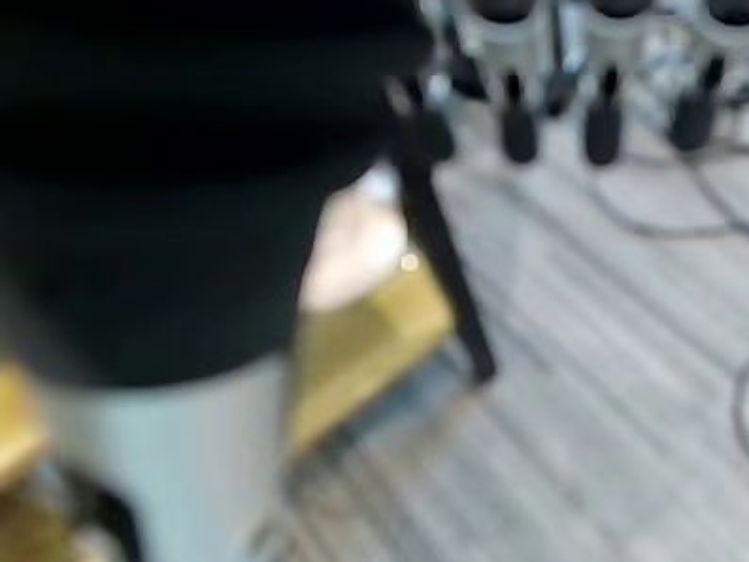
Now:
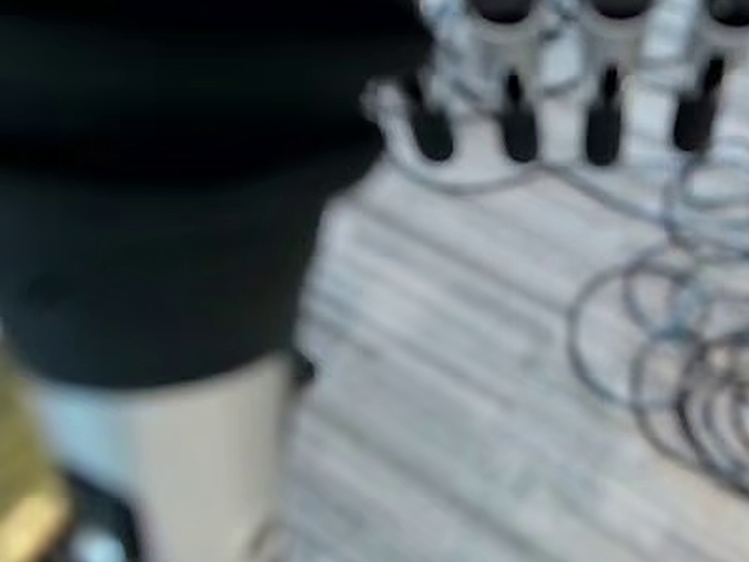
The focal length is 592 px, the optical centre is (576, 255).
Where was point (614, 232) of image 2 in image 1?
out of view
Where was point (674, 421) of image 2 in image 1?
out of view
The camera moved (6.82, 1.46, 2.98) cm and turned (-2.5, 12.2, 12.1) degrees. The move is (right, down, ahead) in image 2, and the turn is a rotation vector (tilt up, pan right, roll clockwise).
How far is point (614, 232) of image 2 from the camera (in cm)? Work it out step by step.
Match in image 1: out of view, so can't triangulate
Depth ≈ 75.0 cm
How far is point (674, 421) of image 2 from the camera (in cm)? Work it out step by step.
Match in image 1: out of view, so can't triangulate
Depth ≈ 62.0 cm
